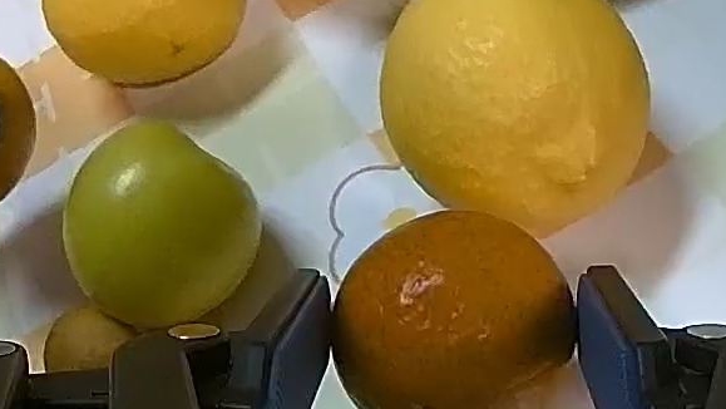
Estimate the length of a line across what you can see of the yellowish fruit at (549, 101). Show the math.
Actual size ≈ 5.7 cm
Edges: (385, 49), (646, 132)
Size in pixels = sqrt((646 - 385)^2 + (132 - 49)^2) = 274 px
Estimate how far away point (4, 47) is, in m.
0.317
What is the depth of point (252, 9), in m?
0.291
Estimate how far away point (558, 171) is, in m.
0.178
